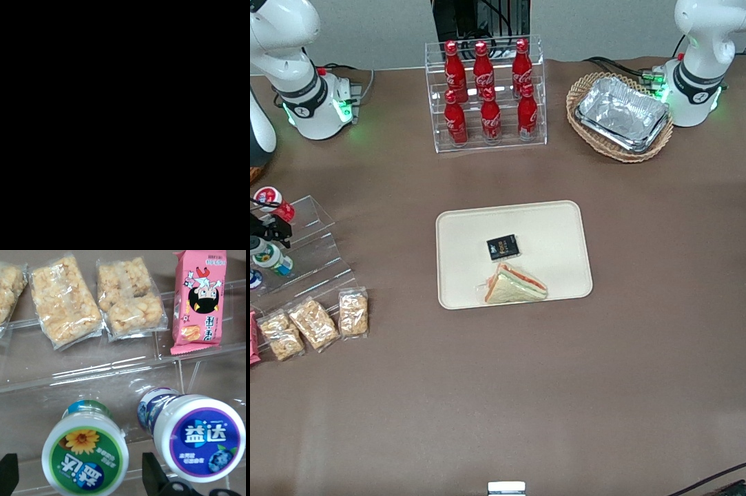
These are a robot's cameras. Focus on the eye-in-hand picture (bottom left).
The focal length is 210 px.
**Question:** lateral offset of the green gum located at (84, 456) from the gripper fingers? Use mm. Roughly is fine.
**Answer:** right 3

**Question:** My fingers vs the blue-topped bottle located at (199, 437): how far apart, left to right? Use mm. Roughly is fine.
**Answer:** right 74

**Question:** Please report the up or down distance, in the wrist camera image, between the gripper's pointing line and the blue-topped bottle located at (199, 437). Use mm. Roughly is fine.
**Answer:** up 22

